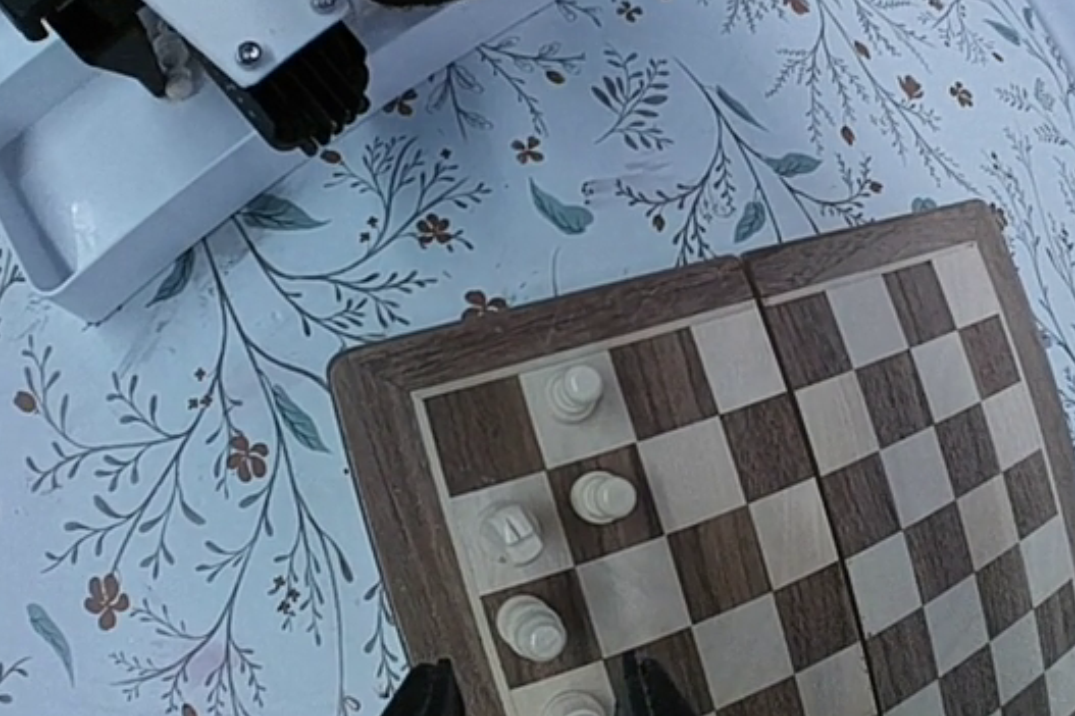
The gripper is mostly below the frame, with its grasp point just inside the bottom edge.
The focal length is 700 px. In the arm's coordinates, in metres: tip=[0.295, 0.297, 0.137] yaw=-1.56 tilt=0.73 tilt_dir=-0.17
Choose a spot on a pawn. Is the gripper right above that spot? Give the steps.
Pawn: at (529, 625)
Going straight down, the gripper lands at: (479, 611)
Gap right in the image: about 0.014 m
Gap up in the image: about -0.004 m
Image right, in the arm's axes = (cos(yaw), sin(yaw)) = (cos(-1.56), sin(-1.56)) = (0.011, -1.000)
Image up, in the arm's axes = (-sin(yaw), cos(yaw)) = (1.000, 0.011)
Move = gap right * image right + gap up * image up = 0.014 * (0.011, -1.000) + (-0.004) * (1.000, 0.011) = (-0.004, -0.014) m
Target = tip + move = (0.295, 0.297) + (-0.004, -0.014) = (0.291, 0.283) m
Length of the move = sqrt((-0.004)^2 + (-0.014)^2) = 0.015 m
Lined up (within 0.02 m)? 0.015 < 0.02, so yes
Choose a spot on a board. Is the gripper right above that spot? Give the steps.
Board: at (851, 561)
Going straight down, the gripper lands at: (479, 611)
Gap right in the image: about 0.126 m
Gap up in the image: about 0.006 m
Image right, in the arm's axes = (cos(yaw), sin(yaw)) = (cos(-1.56), sin(-1.56)) = (0.011, -1.000)
Image up, in the arm's axes = (-sin(yaw), cos(yaw)) = (1.000, 0.011)
Move = gap right * image right + gap up * image up = 0.126 * (0.011, -1.000) + 0.006 * (1.000, 0.011) = (0.007, -0.126) m
Target = tip + move = (0.295, 0.297) + (0.007, -0.126) = (0.302, 0.171) m
Length of the move = sqrt(0.007^2 + (-0.126)^2) = 0.126 m
Lined up (within 0.02 m)? 0.126 >= 0.02, so no
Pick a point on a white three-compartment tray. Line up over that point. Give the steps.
White three-compartment tray: at (103, 176)
Going straight down, the gripper lands at: (479, 611)
Gap right in the image: about -0.146 m
Gap up in the image: about 0.153 m
Image right, in the arm's axes = (cos(yaw), sin(yaw)) = (cos(-1.56), sin(-1.56)) = (0.011, -1.000)
Image up, in the arm's axes = (-sin(yaw), cos(yaw)) = (1.000, 0.011)
Move = gap right * image right + gap up * image up = -0.146 * (0.011, -1.000) + 0.153 * (1.000, 0.011) = (0.151, 0.148) m
Target = tip + move = (0.295, 0.297) + (0.151, 0.148) = (0.446, 0.445) m
Length of the move = sqrt(0.151^2 + 0.148^2) = 0.211 m
Lined up to begin with (within 0.02 m)? 0.211 >= 0.02, so no
